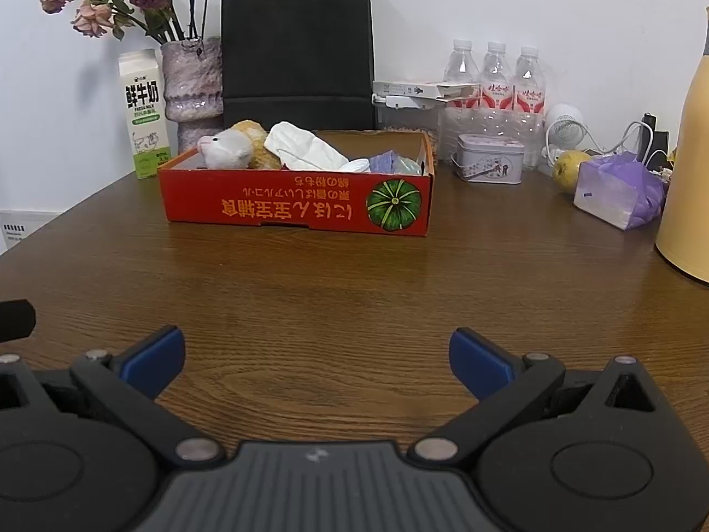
<question>In a horizontally mirrored copy of this shot, the plush toy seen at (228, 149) sits on which side of the pale purple package, left or right?
A: left
B: right</question>
<answer>B</answer>
<question>Sliding the camera sideways to get the pale purple package out of the shot quickest, which way should it move, right or left?
A: left
B: right</question>
<answer>A</answer>
<question>In Hebrew reading order, which of the plush toy or the green pumpkin would be read last?
A: the green pumpkin
B: the plush toy</question>
<answer>B</answer>
